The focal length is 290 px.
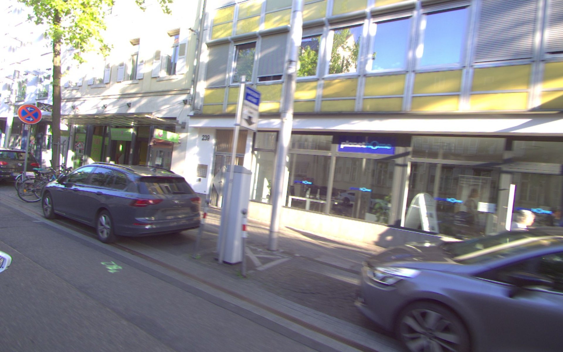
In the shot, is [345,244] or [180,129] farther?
[180,129]

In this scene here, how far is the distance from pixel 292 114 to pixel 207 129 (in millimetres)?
6320

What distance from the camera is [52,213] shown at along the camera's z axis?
685 cm

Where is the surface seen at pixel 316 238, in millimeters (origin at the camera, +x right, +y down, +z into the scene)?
(970, 1498, 8255)

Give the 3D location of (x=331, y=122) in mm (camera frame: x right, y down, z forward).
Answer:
(1428, -1735, 8505)

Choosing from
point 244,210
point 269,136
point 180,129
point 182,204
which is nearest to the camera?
point 244,210

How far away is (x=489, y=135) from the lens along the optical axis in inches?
270

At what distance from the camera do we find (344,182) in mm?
14715

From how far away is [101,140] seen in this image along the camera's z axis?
17.1 metres

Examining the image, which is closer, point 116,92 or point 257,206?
point 257,206

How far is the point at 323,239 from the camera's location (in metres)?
8.20

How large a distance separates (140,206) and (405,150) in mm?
6542

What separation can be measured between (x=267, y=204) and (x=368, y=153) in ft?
12.3

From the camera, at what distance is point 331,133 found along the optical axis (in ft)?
29.2

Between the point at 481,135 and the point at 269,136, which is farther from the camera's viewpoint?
the point at 269,136

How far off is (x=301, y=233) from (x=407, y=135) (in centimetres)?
399

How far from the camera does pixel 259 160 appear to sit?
35.7 feet

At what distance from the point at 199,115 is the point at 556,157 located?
470 inches

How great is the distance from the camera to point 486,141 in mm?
7624

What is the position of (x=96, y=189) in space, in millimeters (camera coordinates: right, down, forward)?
(-3709, 104, 5775)

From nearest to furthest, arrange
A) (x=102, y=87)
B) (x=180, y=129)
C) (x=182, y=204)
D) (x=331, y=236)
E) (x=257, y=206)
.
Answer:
(x=182, y=204)
(x=331, y=236)
(x=257, y=206)
(x=180, y=129)
(x=102, y=87)

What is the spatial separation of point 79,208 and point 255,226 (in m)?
4.52

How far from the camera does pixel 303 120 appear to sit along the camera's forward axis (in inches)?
353
